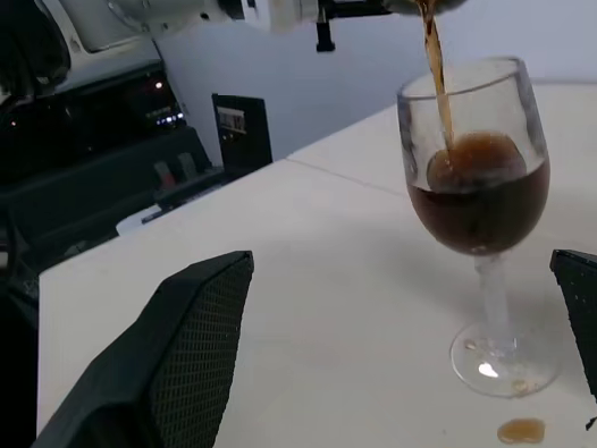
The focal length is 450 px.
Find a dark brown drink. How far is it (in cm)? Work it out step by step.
Position in the image: (482, 204)
Edge pixels: (441, 241), (518, 150)
Size in pixels = √((518 − 441)² + (241 − 150)²) = 119 px
Real size ≈ 5.8 cm
Distance from the camera = focal length × real size / size in pixels = 450 × 5.8 / 119 = 21.9 cm
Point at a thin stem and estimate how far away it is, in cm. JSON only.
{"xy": [490, 268], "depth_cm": 23.6}
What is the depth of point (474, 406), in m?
0.253
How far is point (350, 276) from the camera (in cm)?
39.4
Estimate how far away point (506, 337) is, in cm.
26.7
